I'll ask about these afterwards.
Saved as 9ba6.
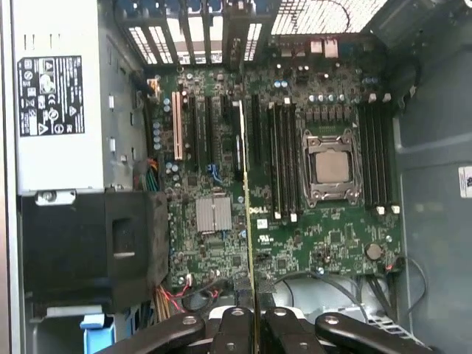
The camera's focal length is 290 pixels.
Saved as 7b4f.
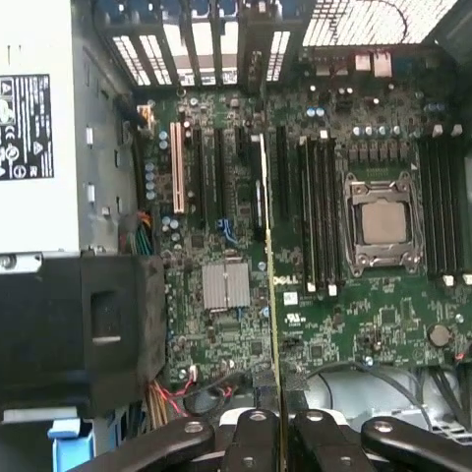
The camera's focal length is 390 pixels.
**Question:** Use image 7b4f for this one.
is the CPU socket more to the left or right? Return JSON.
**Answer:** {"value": "right"}

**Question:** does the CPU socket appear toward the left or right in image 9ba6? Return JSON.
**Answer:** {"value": "right"}

